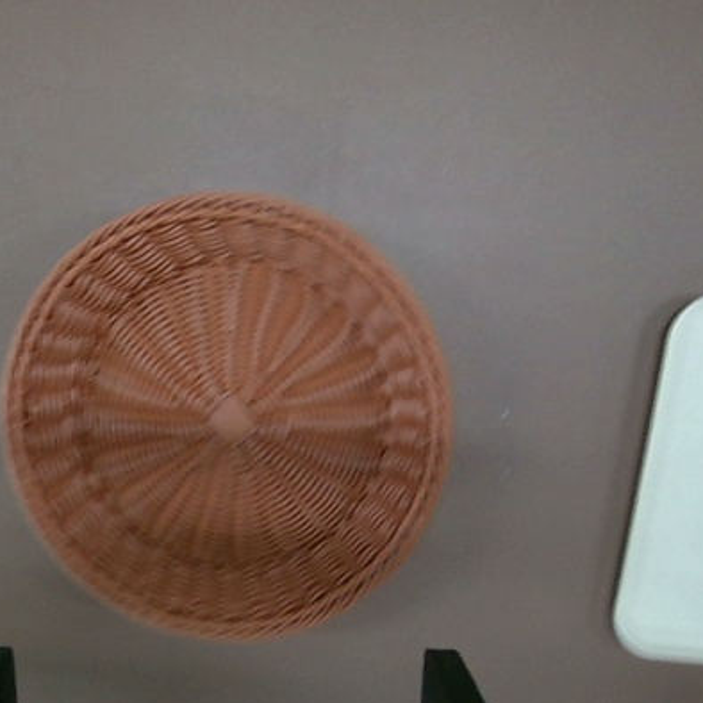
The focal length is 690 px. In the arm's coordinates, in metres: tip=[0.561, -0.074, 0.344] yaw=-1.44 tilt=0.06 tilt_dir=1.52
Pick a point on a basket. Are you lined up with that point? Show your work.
Basket: pixel (229, 420)
Where the gripper would land: (284, 438)
Error right in the image ≈ -0.040 m
Error up in the image ≈ 0.013 m
Image right, in the arm's axes = (cos(yaw), sin(yaw)) = (cos(-1.44), sin(-1.44)) = (0.130, -0.991)
Image up, in the arm's axes = (-sin(yaw), cos(yaw)) = (0.991, 0.130)
Move = error right * image right + error up * image up = -0.040 * (0.130, -0.991) + 0.013 * (0.991, 0.130) = (0.008, 0.041) m
New position = tip + move = (0.561, -0.074) + (0.008, 0.041) = (0.569, -0.033) m
Distance to move = sqrt(0.008^2 + 0.041^2) = 0.042 m
Lined up (within 0.02 m)? 0.042 >= 0.02, so no
